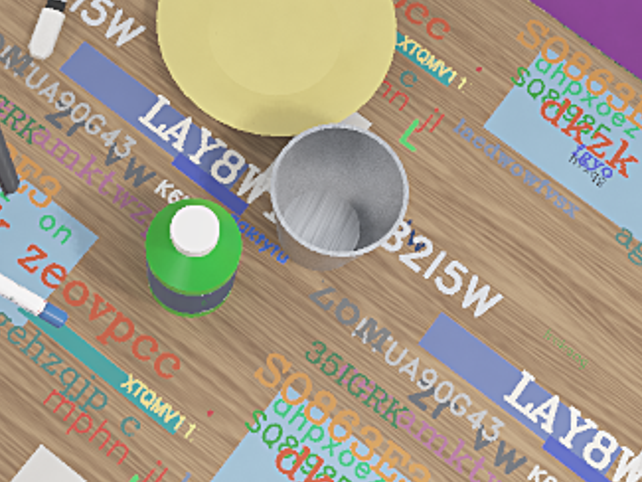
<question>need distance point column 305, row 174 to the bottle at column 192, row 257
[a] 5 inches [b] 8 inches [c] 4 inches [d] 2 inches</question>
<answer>[a]</answer>
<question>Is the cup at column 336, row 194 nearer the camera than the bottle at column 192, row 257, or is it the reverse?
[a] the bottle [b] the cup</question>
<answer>[a]</answer>
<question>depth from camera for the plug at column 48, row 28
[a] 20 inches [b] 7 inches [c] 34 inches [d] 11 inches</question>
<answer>[c]</answer>
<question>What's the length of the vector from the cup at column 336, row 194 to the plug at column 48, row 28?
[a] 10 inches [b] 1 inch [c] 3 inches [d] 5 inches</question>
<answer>[a]</answer>
